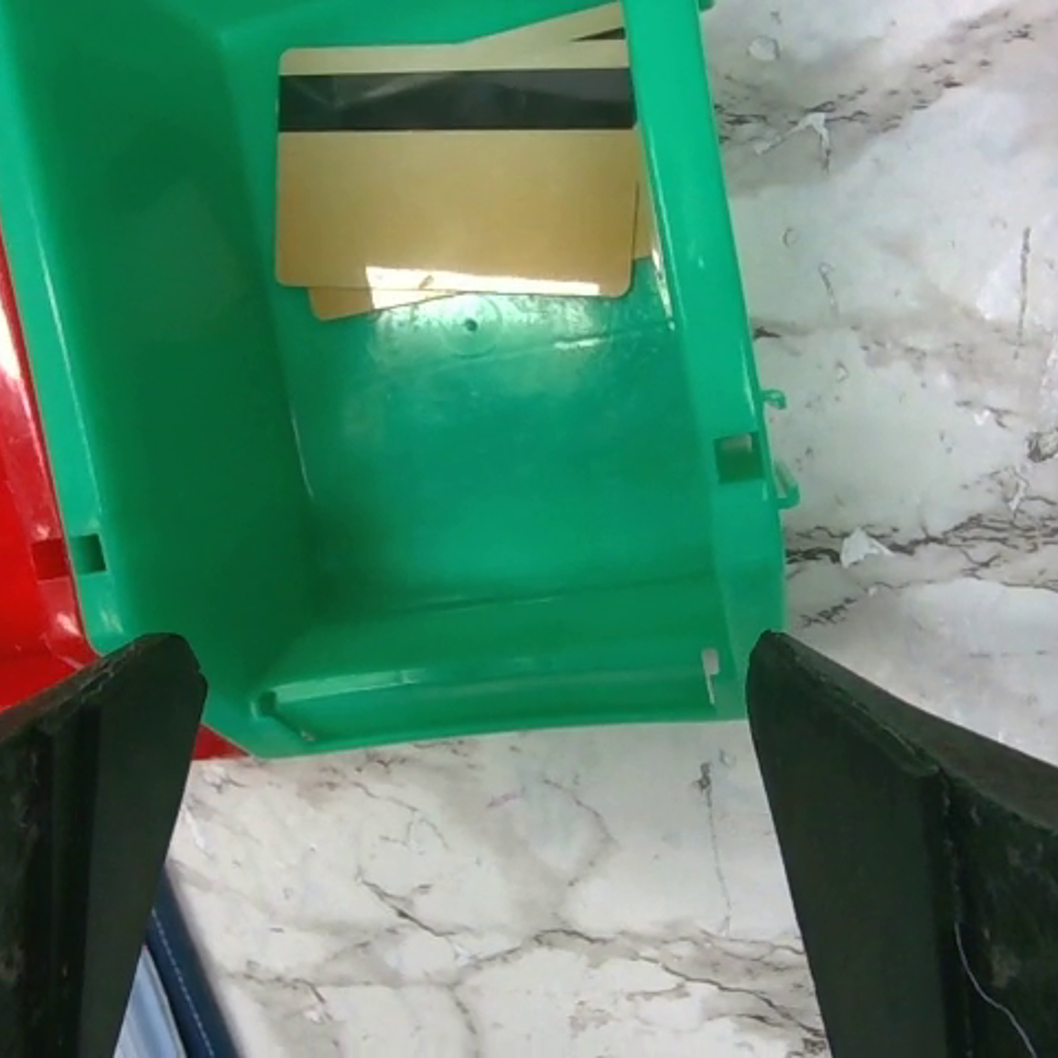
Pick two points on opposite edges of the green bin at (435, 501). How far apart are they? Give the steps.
Actual size ≈ 11.9 cm
Opposite edges: (35, 385), (747, 324)
Size in pixels = √((747 - 35)² + (385 - 324)²) = 715 px
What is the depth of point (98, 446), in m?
0.167
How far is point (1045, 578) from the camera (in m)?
0.203
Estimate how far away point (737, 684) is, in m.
0.173
